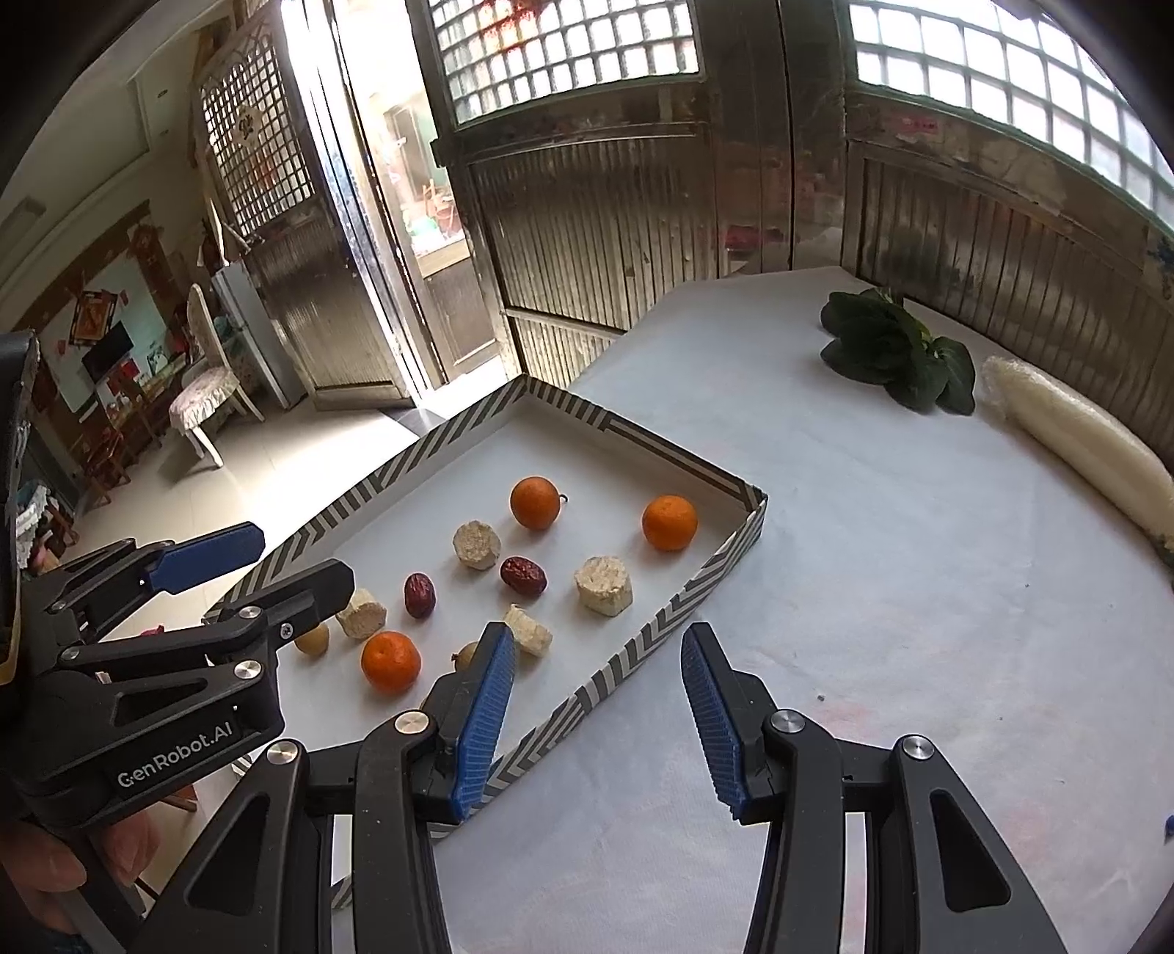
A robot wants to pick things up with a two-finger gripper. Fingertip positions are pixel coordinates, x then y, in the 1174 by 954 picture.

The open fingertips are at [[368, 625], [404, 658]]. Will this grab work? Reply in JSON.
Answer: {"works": false, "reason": "misses"}

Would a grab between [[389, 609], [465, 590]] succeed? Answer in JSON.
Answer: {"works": false, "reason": "blocked"}

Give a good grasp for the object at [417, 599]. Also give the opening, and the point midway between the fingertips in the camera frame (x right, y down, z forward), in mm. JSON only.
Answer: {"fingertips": [[398, 590], [453, 612]], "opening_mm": 46, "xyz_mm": [-100, 49, 260]}

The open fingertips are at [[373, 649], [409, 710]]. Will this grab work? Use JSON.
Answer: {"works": true}

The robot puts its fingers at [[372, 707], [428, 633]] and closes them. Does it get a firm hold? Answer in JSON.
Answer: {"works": true}

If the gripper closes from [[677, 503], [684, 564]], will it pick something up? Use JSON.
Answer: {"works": true}

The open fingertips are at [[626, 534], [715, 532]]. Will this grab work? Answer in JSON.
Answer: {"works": true}

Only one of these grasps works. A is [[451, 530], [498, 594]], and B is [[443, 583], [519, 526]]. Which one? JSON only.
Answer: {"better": "A", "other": "blocked"}

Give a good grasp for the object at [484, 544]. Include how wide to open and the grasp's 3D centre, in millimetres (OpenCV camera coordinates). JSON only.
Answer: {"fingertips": [[464, 602], [496, 512]], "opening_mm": 69, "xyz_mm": [-68, 21, 276]}

